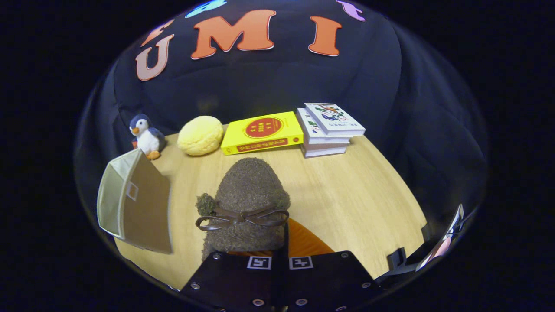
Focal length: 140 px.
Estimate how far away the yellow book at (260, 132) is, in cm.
47.0
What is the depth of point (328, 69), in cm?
52.0
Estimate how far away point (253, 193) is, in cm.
13.8
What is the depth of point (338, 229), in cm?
26.1
